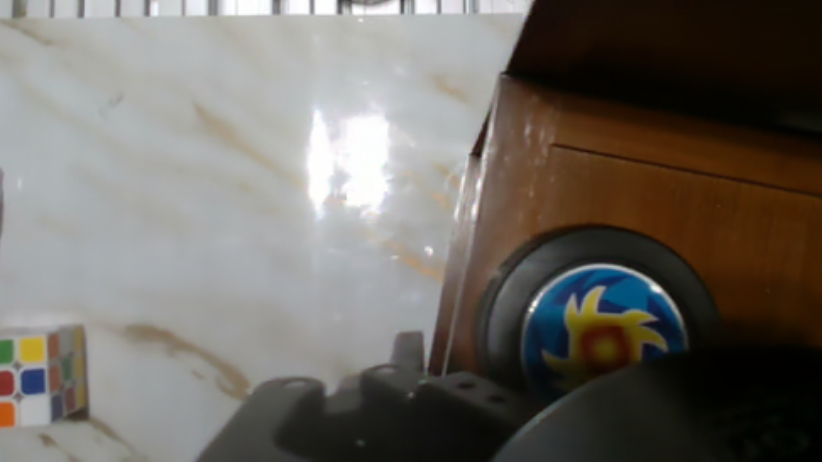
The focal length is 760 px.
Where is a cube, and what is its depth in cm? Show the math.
Location: (21, 368)
Edges: (18, 330), (24, 425)
Span in pixels = √((24 − 18)² + (425 − 330)²) = 95 px
Actual span ≈ 5.6 cm
Depth = focal length × actual span / span in pixels = 760 × 5.6 / 95 = 44.8 cm
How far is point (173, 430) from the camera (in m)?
0.513
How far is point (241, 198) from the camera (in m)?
0.528
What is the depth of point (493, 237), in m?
0.256
